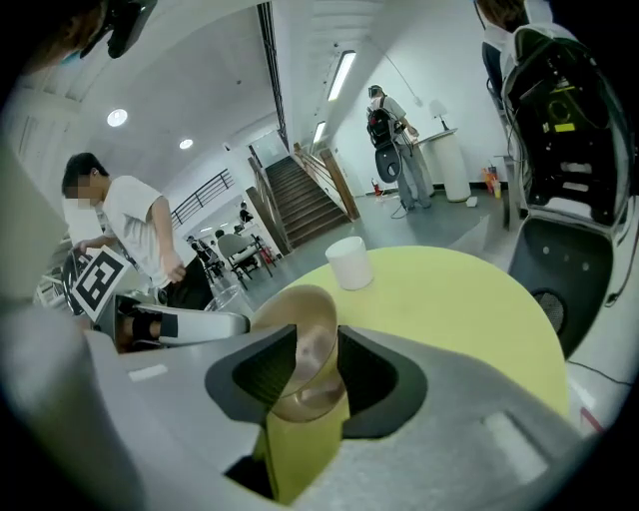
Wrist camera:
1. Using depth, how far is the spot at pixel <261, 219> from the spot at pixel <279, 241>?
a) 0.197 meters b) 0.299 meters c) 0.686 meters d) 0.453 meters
d)
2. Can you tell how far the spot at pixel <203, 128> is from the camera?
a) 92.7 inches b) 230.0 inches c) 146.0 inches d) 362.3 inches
c)
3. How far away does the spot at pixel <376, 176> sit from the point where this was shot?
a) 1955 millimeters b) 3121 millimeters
b)
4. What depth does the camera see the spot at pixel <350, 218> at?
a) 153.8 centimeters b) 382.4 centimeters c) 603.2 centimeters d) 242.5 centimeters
d)
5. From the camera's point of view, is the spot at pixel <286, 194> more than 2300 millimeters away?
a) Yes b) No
a)
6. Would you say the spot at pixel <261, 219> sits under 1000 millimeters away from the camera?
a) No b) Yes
a)
